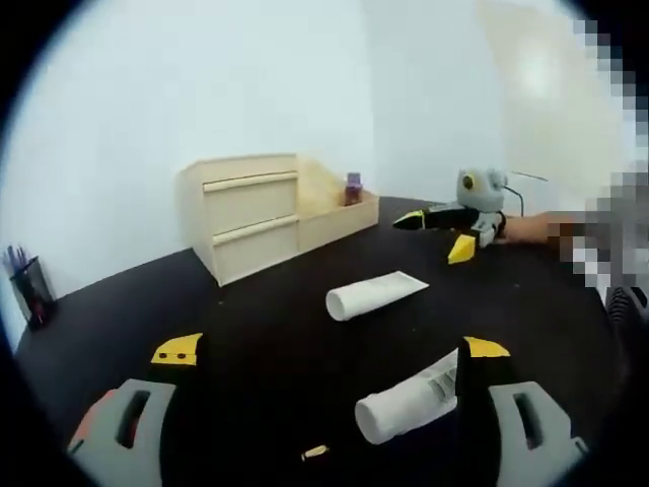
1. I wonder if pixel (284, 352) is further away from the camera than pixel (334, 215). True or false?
False
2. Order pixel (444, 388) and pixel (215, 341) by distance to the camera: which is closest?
Pixel (444, 388)
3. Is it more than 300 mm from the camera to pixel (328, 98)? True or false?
True
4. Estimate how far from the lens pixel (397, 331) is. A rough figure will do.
159 mm
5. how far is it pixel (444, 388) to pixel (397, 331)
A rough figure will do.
72 mm
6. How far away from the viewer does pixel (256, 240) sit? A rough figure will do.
258 mm
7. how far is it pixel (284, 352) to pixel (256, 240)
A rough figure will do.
154 mm
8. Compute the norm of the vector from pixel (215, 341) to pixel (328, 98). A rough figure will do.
651 mm
